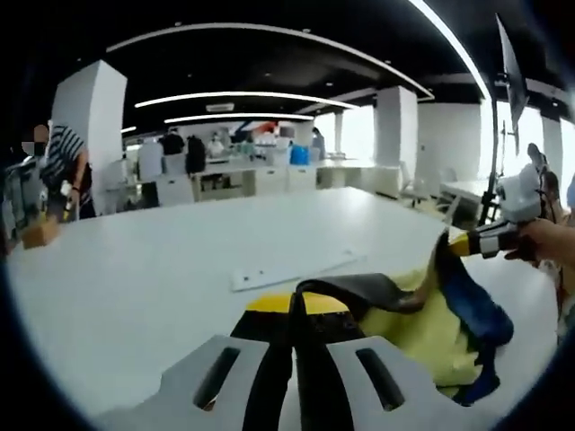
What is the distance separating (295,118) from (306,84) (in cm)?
206.3

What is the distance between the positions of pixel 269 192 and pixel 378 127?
3.099 metres

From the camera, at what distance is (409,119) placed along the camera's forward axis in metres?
3.154

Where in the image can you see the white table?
(135, 287)

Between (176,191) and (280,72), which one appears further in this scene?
(280,72)

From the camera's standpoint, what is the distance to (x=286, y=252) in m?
0.411

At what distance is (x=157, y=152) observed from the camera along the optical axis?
5.325 ft

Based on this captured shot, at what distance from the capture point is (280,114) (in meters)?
5.627

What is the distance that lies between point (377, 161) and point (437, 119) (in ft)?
6.076

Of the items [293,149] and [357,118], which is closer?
[293,149]

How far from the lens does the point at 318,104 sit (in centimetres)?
530.1

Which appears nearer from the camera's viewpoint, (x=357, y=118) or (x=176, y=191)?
(x=176, y=191)

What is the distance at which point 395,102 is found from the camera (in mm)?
3058

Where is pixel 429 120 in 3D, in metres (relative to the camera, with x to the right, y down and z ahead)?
(3.095, -2.121, 3.208)

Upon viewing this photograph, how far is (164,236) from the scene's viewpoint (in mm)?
456

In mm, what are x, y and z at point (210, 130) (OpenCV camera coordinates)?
(-2694, -2599, 5217)

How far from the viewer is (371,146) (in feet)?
14.956
